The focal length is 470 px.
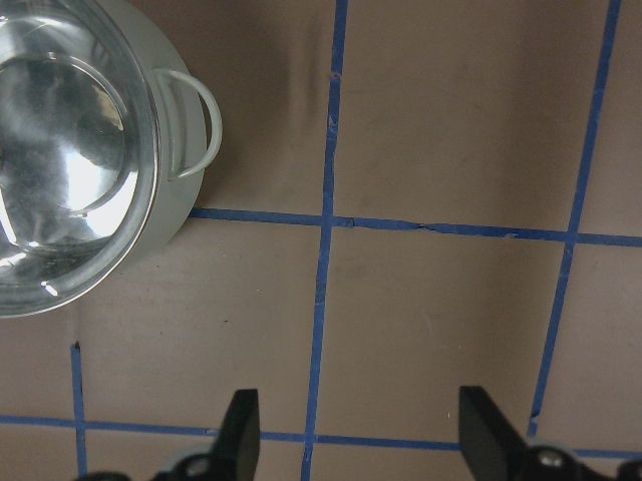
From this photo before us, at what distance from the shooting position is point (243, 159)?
435 mm

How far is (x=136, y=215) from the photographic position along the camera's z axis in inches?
12.15

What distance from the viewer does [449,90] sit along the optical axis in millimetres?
422

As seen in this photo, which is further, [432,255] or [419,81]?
[432,255]

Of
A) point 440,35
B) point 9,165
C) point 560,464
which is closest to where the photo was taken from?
point 560,464

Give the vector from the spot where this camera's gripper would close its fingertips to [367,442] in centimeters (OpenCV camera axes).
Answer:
(3.6, 15.8, 33.8)

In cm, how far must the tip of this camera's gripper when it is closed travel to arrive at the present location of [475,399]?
4.1

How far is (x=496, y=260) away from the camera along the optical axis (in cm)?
45.6

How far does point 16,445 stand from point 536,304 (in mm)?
567

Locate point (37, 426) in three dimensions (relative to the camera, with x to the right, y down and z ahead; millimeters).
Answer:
(-304, 198, 494)

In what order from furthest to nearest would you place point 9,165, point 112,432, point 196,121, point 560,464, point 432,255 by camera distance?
point 112,432 > point 432,255 > point 9,165 > point 196,121 > point 560,464

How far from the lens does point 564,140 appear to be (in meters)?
0.431

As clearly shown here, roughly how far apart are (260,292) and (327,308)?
0.225 ft

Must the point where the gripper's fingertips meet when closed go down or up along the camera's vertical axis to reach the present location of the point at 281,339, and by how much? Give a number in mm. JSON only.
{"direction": "down", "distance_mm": 43}

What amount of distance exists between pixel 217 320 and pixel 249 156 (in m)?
0.166

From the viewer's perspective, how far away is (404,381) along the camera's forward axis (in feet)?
1.584

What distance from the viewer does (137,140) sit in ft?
1.053

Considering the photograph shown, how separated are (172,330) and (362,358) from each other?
19.5 cm

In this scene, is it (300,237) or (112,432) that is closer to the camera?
(300,237)

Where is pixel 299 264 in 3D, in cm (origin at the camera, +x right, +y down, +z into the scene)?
(-2.3, 2.3, 45.6)

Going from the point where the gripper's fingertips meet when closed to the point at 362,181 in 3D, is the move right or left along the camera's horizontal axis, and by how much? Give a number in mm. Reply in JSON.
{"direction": "right", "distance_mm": 25}

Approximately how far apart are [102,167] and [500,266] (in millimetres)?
368

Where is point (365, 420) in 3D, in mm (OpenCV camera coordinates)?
(45, 190, 492)

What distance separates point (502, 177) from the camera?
0.439 meters

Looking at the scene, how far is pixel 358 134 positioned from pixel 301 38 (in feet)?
0.321

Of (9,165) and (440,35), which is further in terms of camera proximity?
(440,35)

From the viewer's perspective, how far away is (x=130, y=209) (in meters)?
0.310
